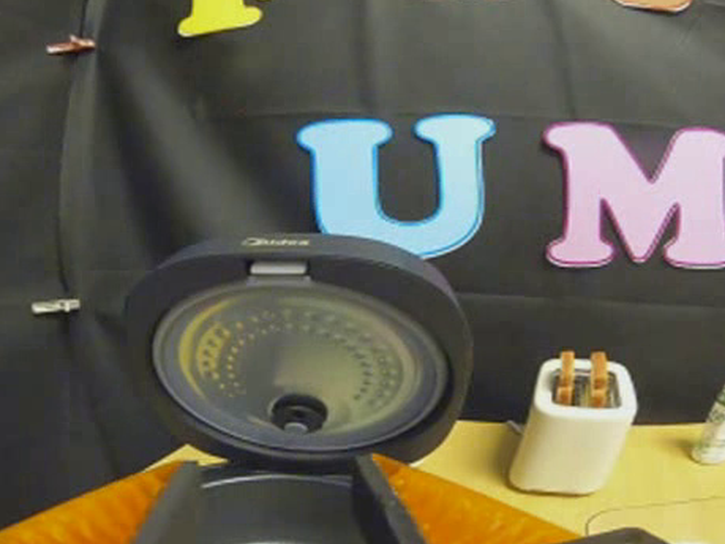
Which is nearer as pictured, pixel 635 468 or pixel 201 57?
pixel 635 468

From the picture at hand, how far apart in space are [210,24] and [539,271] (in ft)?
2.72

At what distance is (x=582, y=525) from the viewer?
1.672 feet

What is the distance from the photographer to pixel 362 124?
2.764 feet

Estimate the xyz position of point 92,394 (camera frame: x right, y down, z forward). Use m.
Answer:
(-0.613, 0.330, 1.012)

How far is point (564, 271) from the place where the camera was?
823mm

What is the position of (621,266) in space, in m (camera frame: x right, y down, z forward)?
(0.454, -0.009, 0.797)

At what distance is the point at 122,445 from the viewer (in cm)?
103.2

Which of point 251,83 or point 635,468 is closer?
point 635,468

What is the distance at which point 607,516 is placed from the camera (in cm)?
52.3

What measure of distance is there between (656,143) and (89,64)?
116.5 centimetres

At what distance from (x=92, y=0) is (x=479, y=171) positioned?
98.0cm

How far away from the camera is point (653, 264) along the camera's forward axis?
780 millimetres

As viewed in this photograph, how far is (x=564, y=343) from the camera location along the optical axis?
84.8cm

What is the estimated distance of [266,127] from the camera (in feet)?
2.92

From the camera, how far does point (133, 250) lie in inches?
39.01

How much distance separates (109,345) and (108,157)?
473 mm

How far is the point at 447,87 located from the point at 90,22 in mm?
830

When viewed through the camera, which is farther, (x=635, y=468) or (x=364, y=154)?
(x=364, y=154)

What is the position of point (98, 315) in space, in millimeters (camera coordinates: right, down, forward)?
(-569, 111, 985)

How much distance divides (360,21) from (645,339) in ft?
2.70
